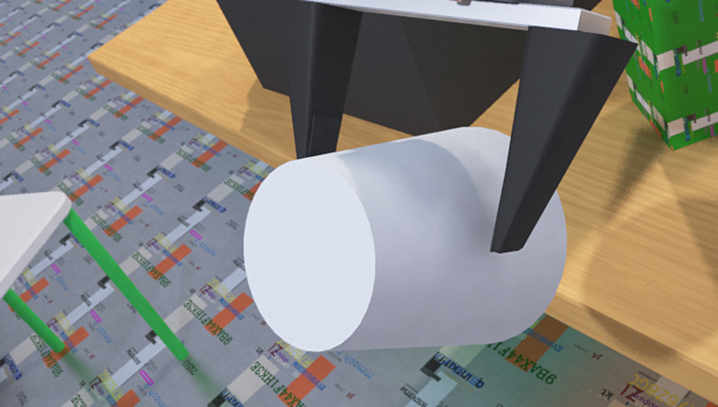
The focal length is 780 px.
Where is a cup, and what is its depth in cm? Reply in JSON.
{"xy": [398, 247], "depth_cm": 21.4}
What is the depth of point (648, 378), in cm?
121.8
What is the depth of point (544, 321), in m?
1.374
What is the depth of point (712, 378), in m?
0.383
